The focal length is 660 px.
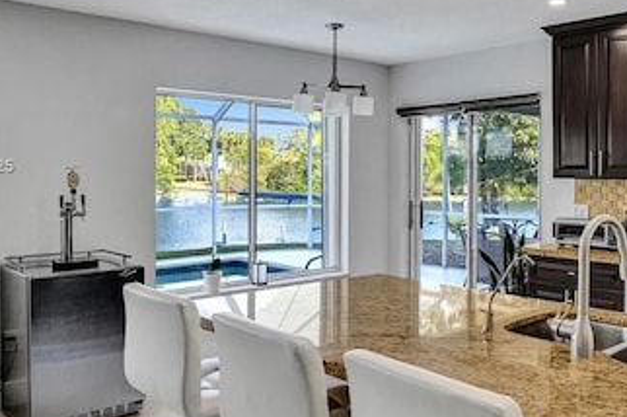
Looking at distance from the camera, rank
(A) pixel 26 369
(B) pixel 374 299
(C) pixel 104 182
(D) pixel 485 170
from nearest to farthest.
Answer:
(B) pixel 374 299
(A) pixel 26 369
(C) pixel 104 182
(D) pixel 485 170

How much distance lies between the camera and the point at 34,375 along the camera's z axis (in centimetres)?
379

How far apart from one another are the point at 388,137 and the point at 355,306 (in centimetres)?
385

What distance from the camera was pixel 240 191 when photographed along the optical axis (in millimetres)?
5408

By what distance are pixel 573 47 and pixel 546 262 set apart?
1.49m

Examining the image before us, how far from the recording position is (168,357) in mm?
2137

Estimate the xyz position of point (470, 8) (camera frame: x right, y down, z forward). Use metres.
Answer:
(0.98, -1.24, 3.92)

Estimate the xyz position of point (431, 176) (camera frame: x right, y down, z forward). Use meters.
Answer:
(1.08, -0.29, 5.85)

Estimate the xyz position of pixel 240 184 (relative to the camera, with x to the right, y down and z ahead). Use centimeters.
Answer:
(-57, -21, 540)

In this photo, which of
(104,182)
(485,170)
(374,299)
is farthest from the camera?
(485,170)

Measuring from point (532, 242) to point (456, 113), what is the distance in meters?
1.29

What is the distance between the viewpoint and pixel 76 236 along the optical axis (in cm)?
446

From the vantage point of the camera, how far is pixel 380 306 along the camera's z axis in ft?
8.18

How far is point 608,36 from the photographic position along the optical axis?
409 cm

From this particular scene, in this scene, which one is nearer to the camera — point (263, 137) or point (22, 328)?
point (22, 328)

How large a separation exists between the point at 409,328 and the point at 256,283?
2626 millimetres

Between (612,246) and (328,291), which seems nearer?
(328,291)

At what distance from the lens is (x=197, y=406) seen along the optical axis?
2.15m

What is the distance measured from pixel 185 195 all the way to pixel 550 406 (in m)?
4.03

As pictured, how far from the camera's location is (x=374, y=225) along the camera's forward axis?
6.10m

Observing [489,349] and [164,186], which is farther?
[164,186]

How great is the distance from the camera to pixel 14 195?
4.24 m

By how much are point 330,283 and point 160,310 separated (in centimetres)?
101
